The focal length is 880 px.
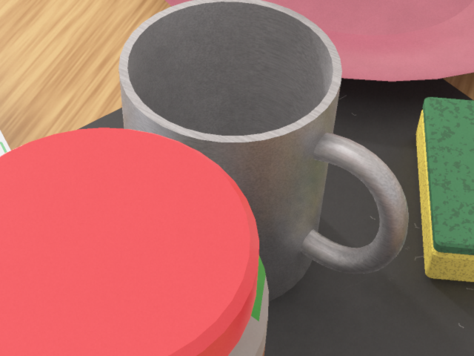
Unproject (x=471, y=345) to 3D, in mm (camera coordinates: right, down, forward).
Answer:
(90, 64, 340)

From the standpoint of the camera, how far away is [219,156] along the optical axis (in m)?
0.283

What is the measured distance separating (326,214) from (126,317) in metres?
0.223

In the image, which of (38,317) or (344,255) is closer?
(38,317)

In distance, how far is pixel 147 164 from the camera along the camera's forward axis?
0.195 m

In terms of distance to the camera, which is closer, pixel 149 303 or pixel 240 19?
pixel 149 303

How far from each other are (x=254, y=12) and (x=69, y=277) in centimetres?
18.1

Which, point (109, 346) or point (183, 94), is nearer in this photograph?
point (109, 346)

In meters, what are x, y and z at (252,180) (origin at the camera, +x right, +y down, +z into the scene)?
(0.005, 0.001, 0.293)

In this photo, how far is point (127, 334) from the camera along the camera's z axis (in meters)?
0.165

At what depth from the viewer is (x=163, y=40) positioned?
0.328 m

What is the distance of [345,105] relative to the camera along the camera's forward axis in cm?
42.9

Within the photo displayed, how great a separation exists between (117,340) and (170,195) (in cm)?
3.7

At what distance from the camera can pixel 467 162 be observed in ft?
1.220

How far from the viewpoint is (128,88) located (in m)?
0.294

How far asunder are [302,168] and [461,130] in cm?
11.4

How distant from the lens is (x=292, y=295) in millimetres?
353
